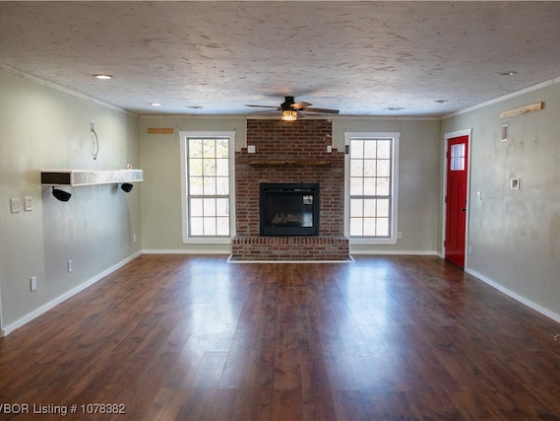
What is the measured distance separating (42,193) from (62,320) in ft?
4.23

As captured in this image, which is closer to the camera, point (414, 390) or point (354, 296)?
point (414, 390)

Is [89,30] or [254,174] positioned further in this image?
[254,174]

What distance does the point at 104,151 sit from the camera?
5946 millimetres

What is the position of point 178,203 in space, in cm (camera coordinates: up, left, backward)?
(12, 176, -743)

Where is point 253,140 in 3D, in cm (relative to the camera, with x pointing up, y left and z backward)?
(119, 45, -727)

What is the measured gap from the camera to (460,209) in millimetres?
6507

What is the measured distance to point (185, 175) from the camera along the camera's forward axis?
7389 mm

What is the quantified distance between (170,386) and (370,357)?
1502 mm

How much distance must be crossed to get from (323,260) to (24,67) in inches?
189

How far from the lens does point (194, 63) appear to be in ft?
12.0

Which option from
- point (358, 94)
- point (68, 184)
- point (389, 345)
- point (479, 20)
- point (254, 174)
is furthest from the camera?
point (254, 174)

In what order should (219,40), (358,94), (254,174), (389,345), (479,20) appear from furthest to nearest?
(254,174) → (358,94) → (389,345) → (219,40) → (479,20)

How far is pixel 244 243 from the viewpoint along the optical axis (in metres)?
7.07

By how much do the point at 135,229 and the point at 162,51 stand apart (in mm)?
4488

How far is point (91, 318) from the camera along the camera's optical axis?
167 inches

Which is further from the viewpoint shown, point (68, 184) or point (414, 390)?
point (68, 184)

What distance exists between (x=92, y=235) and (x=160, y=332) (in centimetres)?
228

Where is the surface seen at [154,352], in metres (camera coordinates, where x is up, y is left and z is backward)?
(-1.13, 1.01, -3.43)

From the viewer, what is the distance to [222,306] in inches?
181

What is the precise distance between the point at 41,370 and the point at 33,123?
94.5 inches

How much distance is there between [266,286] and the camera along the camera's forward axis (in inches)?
213

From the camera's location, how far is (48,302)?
452 centimetres
